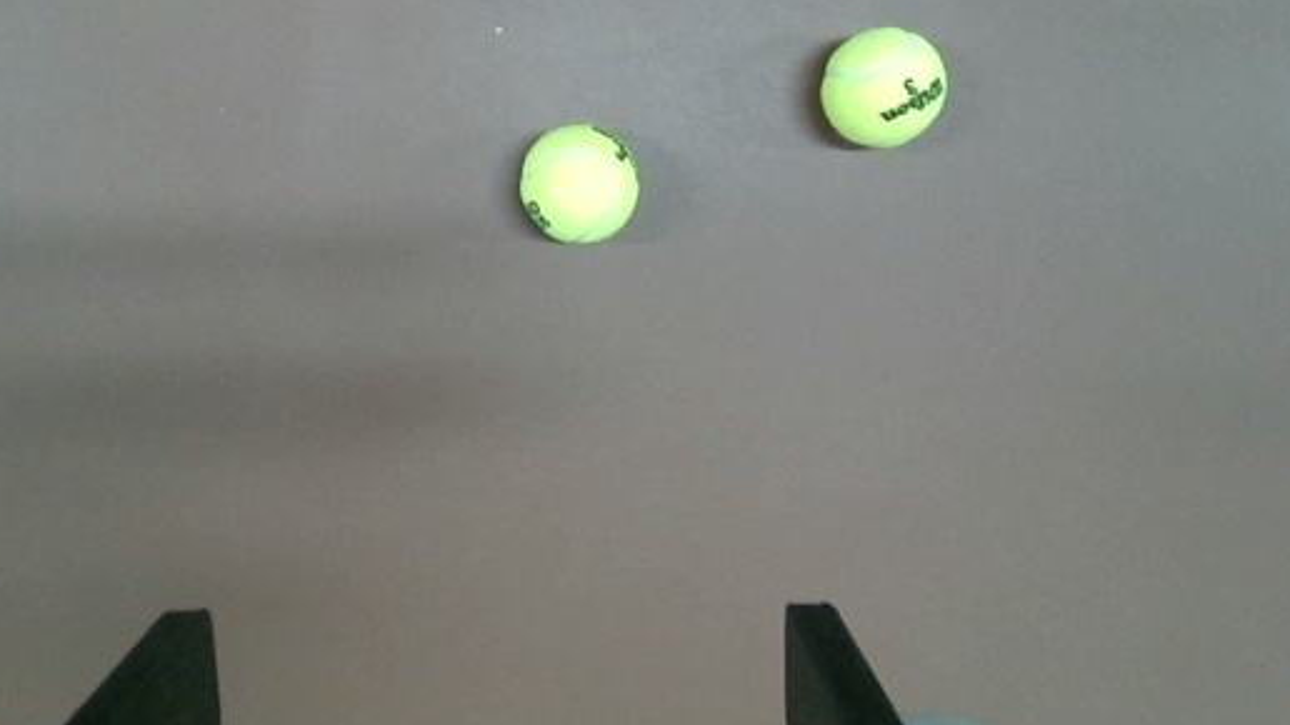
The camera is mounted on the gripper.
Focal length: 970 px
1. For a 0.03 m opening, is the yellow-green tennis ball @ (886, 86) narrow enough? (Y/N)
N.
